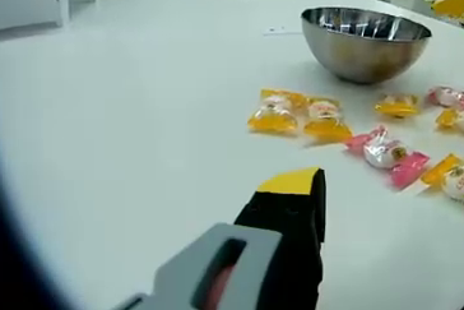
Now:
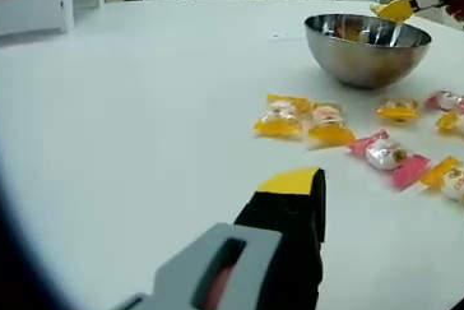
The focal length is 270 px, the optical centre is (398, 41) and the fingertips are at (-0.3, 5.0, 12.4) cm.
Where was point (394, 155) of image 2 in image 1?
[393, 152]
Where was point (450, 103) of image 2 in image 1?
[450, 100]
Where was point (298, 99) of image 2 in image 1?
[293, 94]
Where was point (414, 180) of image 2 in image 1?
[414, 179]
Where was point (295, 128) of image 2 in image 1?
[290, 124]
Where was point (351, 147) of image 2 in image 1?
[348, 144]
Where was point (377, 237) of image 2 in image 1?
[376, 239]
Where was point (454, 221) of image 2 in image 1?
[454, 220]
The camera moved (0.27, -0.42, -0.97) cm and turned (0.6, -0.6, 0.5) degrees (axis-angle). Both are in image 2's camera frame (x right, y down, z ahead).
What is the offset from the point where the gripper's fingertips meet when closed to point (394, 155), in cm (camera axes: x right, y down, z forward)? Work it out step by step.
In image 1: (393, 152)
Lens distortion: small
Without the rotation = (393, 152) rotated by (-0.6, 0.6, -0.5) degrees = (397, 155)
Parallax in x = 397 - 394 = 3 px, too small to triangulate
Depth ≈ 23.8 cm
Right of the camera ≈ -0.4 cm
Down from the camera ≈ 10.6 cm
Offset = (right, down, depth) - fingertips = (-0.4, 10.6, 23.8) - (-0.3, 5.0, 12.4) = (-0.1, 5.6, 11.4) cm
Is that point where the fingertips would close? no
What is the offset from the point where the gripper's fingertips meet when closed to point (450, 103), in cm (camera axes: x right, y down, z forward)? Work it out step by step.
In image 1: (450, 100)
Lens distortion: small
Without the rotation = (450, 100) rotated by (-0.6, 0.6, -0.5) degrees = (454, 103)
Parallax in x = 454 - 450 = 4 px, too small to triangulate
Depth ≈ 37.8 cm
Right of the camera ≈ 7.5 cm
Down from the camera ≈ 9.0 cm
Offset = (right, down, depth) - fingertips = (7.5, 9.0, 37.8) - (-0.3, 5.0, 12.4) = (7.8, 4.0, 25.4) cm
Is that point where the fingertips would close? no
